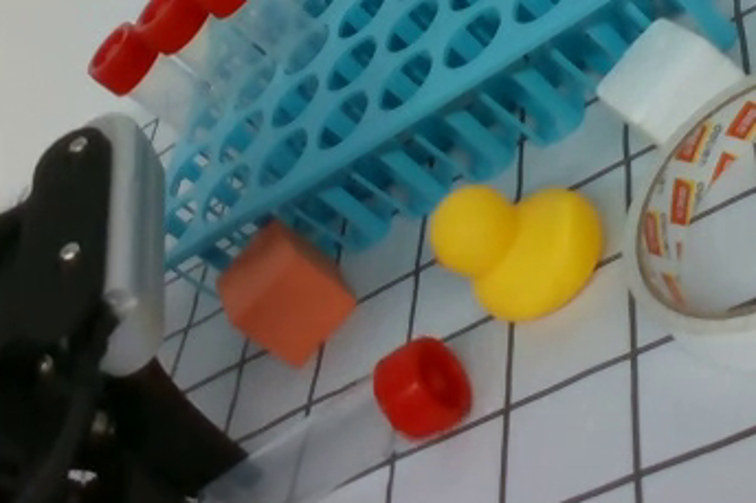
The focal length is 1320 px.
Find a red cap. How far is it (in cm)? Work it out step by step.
Pixel: (420, 378)
Endpoints: (398, 350), (447, 429)
Size in pixels = sqrt((447 - 398)^2 + (429 - 350)^2) = 93 px
Real size ≈ 2.7 cm
Depth = focal length * real size / size in pixels = 1320 * 2.7 / 93 = 38.3 cm
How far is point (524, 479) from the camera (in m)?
0.373
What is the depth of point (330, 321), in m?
0.482
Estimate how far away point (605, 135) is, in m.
0.446
